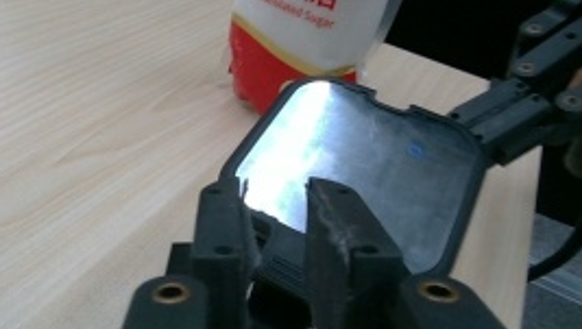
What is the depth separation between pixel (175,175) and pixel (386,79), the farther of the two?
My estimate is 16.5 cm.

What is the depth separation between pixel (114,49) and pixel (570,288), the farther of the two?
My estimate is 67.7 cm.

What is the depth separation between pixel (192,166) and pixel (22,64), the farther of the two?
My estimate is 5.1 cm.

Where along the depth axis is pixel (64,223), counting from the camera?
Somewhere near 23.2 cm.

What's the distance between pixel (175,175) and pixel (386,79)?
Somewhere around 24.1 cm.

